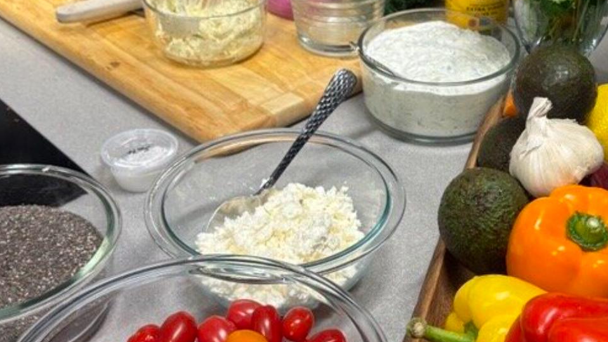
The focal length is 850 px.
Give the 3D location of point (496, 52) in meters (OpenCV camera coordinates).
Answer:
(0.25, -0.15, 1.10)

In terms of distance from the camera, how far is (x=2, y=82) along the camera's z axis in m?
1.28

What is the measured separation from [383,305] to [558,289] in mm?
205

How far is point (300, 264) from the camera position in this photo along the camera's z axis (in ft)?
2.53

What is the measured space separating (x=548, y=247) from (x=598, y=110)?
0.26m

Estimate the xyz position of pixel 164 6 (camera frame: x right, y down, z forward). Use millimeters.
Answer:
(-207, -246, 1303)

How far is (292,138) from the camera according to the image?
99 centimetres

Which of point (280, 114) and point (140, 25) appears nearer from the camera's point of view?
point (280, 114)

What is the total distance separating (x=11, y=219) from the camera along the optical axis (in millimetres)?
886

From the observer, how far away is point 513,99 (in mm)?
943

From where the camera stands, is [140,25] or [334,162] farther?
[140,25]

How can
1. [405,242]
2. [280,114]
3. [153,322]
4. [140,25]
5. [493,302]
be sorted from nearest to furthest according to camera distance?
1. [493,302]
2. [153,322]
3. [405,242]
4. [280,114]
5. [140,25]

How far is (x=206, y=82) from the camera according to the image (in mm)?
1197

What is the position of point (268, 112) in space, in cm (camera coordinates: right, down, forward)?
(-5, -8, 112)

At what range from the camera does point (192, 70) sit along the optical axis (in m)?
1.23

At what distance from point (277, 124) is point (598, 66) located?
1.63ft

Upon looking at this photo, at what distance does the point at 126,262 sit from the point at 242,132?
0.20m

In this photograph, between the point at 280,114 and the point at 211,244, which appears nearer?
the point at 211,244

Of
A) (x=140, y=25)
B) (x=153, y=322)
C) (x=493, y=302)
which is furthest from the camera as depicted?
(x=140, y=25)

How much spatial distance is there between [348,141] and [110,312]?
333 millimetres

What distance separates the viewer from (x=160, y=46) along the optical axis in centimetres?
127

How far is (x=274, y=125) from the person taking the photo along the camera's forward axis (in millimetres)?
1125

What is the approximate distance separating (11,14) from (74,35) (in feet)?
0.49
